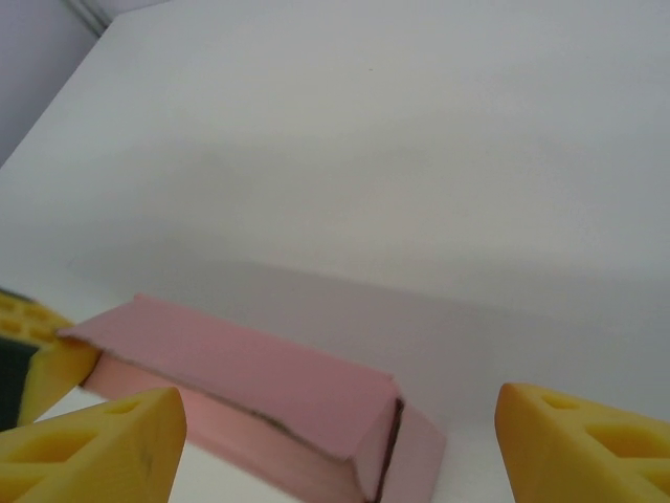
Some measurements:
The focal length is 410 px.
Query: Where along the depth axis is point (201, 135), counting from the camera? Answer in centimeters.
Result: 43.4
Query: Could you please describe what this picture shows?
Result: A pink box with a raised flap sits on a plain white surface, with yellow gripper fingers at the lower corners and another yellow and dark object at the left edge.
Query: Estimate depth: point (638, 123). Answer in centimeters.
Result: 26.1
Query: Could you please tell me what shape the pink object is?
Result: It is long and rectangular.
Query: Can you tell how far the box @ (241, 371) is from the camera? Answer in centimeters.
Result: 15.1
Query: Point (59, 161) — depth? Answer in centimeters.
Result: 52.2
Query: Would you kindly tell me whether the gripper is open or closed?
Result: The gripper is open.
